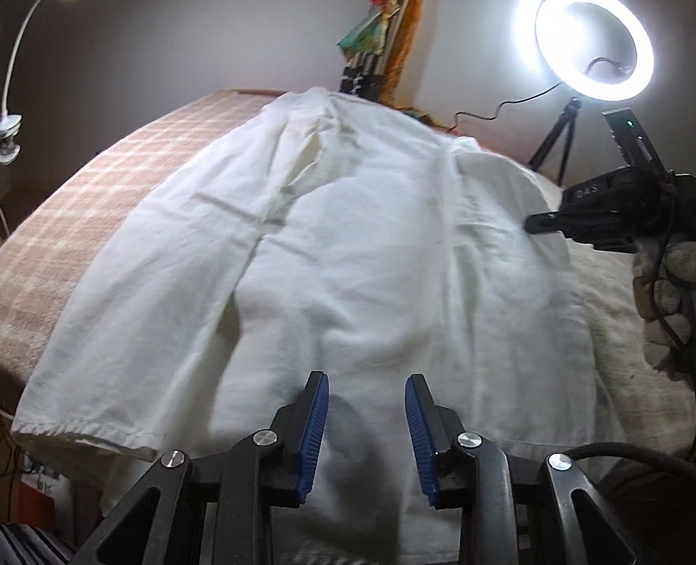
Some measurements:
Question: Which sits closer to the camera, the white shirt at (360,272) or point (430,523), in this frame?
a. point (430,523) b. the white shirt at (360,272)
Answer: a

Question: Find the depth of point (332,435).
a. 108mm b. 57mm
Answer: a

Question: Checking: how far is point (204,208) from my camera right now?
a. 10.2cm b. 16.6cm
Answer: b

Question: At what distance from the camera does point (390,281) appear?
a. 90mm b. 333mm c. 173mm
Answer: c

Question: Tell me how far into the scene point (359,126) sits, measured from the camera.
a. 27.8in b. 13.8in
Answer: b

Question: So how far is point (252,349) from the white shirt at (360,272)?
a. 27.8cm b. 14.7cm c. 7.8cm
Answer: c

